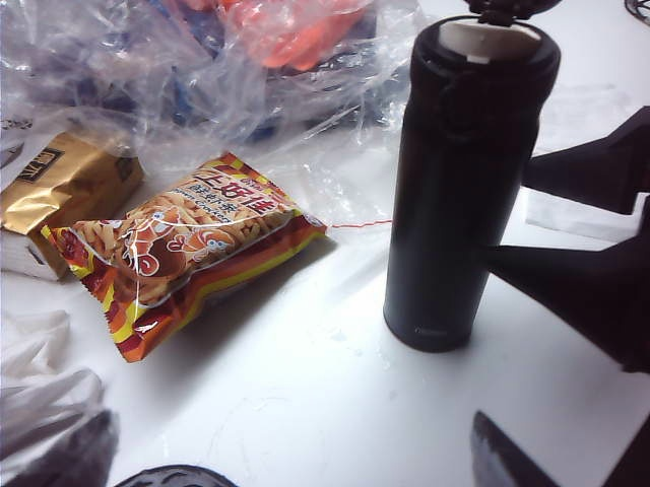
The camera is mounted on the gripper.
<question>Can you tell how far the surface at (502, 191) is from the camera?
A. 41.3 cm B. 21.8 cm</question>
<answer>B. 21.8 cm</answer>
<question>depth from camera for the surface at (540, 286)
A. 47.5 cm B. 22.1 cm</question>
<answer>B. 22.1 cm</answer>
<question>how far away is the snack bag near (194, 245) from the camera in this shot
A. 20.9 cm B. 30.9 cm</question>
<answer>B. 30.9 cm</answer>
<question>For this image, determine the depth of the gold packet near (56, 194).
A. 35.8 cm B. 56.7 cm</question>
<answer>A. 35.8 cm</answer>
<question>Quick one: depth of the surface at (635, 43)?
A. 37.8 cm B. 22.2 cm C. 64.4 cm</question>
<answer>C. 64.4 cm</answer>
